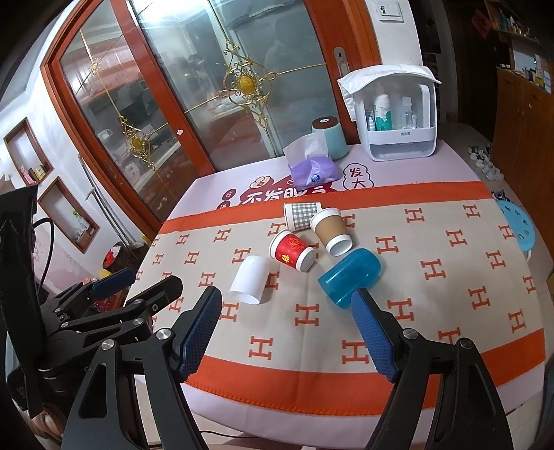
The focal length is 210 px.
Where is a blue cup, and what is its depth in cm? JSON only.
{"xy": [350, 277], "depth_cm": 38.2}
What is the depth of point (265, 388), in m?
0.322
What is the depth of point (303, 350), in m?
0.354
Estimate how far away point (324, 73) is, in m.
0.604
